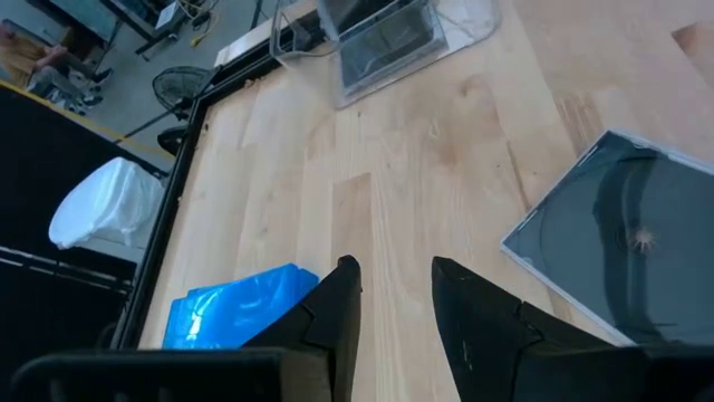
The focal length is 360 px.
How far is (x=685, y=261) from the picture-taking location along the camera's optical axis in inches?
8.95

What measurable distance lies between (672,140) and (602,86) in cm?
7.4

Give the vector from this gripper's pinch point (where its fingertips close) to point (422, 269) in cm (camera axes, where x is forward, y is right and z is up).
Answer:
(21.0, 4.5, -3.8)

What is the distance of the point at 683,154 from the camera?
0.254 metres

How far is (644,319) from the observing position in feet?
0.738

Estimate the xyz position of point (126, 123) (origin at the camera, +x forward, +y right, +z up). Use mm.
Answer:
(3619, -2362, 824)

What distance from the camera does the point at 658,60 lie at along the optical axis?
0.294m

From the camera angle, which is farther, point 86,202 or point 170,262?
point 86,202

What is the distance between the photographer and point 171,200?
0.586 m

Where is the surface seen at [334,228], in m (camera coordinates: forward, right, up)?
(0.394, -0.028, -0.025)

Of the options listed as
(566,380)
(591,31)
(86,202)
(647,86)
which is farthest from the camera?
(86,202)

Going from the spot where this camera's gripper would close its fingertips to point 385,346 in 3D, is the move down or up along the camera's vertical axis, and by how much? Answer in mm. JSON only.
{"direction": "down", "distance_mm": 101}

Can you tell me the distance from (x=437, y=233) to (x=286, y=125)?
307mm

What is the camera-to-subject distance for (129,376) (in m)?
0.036

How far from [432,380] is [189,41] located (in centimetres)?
436.2

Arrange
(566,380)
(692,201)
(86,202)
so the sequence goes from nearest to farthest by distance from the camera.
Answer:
(566,380) < (692,201) < (86,202)

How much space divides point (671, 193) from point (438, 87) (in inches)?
9.37

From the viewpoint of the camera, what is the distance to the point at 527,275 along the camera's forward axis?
0.273 metres

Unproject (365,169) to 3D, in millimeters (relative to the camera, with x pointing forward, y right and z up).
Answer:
(408, 6, 40)

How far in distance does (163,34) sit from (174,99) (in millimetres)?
2894

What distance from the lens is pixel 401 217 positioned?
1.163ft

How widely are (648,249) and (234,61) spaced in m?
0.687

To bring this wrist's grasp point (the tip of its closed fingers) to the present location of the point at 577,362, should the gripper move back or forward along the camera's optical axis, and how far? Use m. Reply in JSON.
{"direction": "back", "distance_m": 0.064}

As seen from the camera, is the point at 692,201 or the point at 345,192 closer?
the point at 692,201

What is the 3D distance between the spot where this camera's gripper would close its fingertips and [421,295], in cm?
21.2

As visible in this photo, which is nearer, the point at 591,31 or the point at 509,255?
the point at 509,255

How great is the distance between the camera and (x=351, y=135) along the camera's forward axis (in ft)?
1.461
